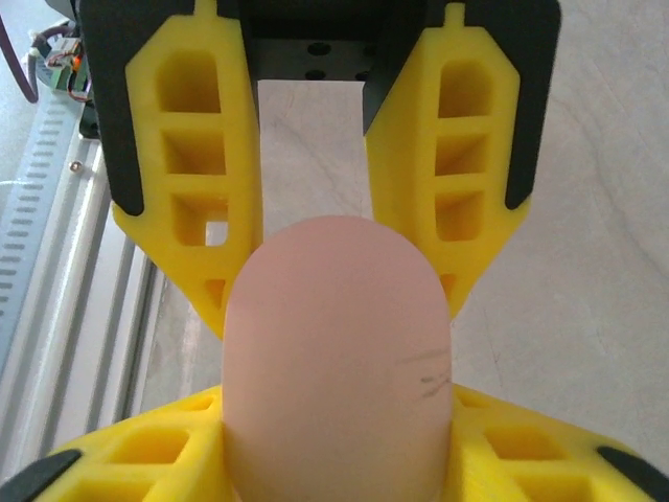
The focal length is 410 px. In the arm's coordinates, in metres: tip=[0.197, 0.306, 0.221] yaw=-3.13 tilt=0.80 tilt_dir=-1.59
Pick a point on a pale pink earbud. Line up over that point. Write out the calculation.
Pale pink earbud: at (338, 349)
Spot straight below the gripper: (336, 407)
Error right in the image ≈ -0.001 m
Error up in the image ≈ 0.010 m
Image right, in the arm's axes = (cos(yaw), sin(yaw)) = (cos(-3.13), sin(-3.13)) = (-1.000, -0.012)
Image up, in the arm's axes = (-sin(yaw), cos(yaw)) = (0.012, -1.000)
Move = error right × image right + error up × image up = -0.001 × (-1.000, -0.012) + 0.010 × (0.012, -1.000) = (0.001, -0.010) m
New position = tip + move = (0.197, 0.306) + (0.001, -0.010) = (0.198, 0.296) m
Length of the move = √(0.001² + (-0.010)²) = 0.010 m
Lined up already (within 0.02 m)? 0.010 < 0.02, so yes
